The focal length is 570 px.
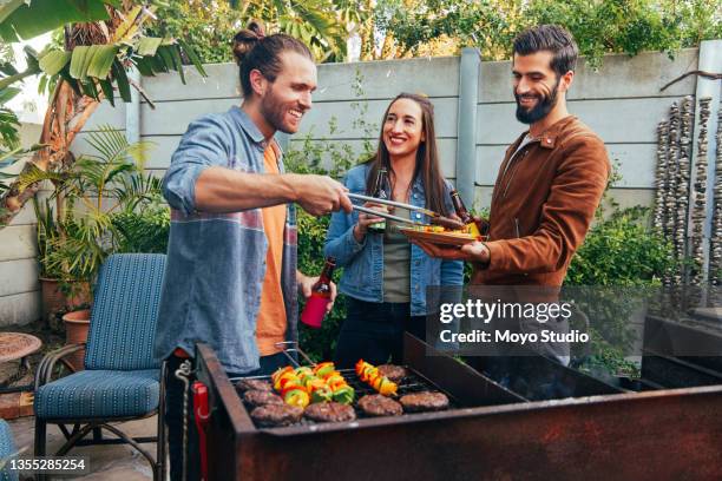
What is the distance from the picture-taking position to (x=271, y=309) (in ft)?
7.29

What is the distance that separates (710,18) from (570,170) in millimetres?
3775

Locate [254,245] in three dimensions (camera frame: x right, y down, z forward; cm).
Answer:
(-38, 2, 204)

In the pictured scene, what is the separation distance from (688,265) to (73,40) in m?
5.15

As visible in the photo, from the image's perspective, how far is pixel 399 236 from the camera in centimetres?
298

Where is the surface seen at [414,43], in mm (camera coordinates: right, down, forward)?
(551, -2027, 5855)

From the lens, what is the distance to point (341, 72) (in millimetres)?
5418

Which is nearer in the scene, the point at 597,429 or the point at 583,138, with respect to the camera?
the point at 597,429

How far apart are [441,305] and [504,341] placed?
602 mm

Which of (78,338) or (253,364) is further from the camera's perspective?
(78,338)

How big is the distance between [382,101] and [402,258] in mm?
2714

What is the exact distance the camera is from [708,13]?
4680 millimetres

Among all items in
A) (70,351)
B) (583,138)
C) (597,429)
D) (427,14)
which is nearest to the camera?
(597,429)

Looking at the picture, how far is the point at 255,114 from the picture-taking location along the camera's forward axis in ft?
7.24

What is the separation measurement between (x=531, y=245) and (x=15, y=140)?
387 centimetres

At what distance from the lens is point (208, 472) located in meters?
1.65

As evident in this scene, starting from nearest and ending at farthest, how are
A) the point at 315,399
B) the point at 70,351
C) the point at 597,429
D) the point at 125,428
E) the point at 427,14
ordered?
the point at 597,429 < the point at 315,399 < the point at 70,351 < the point at 125,428 < the point at 427,14

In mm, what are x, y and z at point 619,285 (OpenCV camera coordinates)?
(1931, 339, 4258)

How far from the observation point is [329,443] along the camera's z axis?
128cm

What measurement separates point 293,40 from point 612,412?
166cm

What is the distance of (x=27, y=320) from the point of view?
627cm

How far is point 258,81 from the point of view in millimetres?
2160

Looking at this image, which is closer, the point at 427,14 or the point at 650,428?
the point at 650,428
